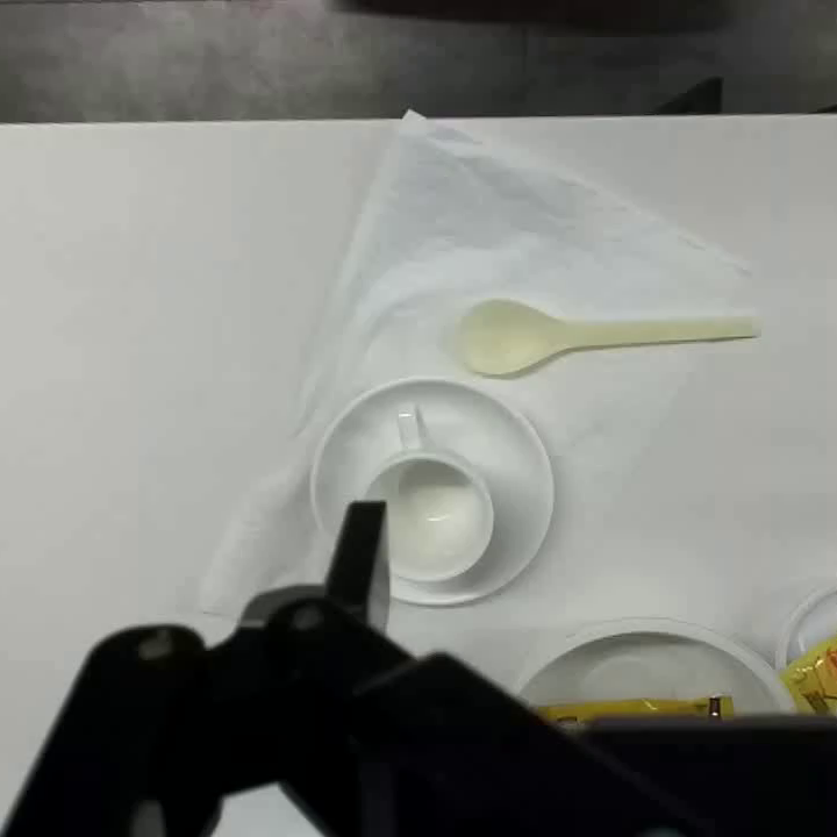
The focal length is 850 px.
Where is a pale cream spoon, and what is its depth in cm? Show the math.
Position in the image: (514, 335)
Edges: (458, 338), (750, 338)
Size in pixels = 750 - 458 = 292 px
Real size ≈ 14.2 cm
Distance from the camera = focal length × real size / size in pixels = 850 × 14.2 / 292 = 41.3 cm
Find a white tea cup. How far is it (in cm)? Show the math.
Position in the image: (431, 489)
Edges: (400, 407), (455, 576)
Size in pixels = √((455 - 400)² + (576 - 407)²) = 178 px
Real size ≈ 9.1 cm
Distance from the camera = focal length × real size / size in pixels = 850 × 9.1 / 178 = 43.5 cm
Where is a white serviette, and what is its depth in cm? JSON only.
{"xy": [483, 224], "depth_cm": 40.5}
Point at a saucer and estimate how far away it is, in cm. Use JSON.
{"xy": [478, 426], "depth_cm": 43.2}
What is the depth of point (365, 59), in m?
1.107
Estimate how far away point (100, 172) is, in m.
0.414
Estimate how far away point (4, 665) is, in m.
0.496
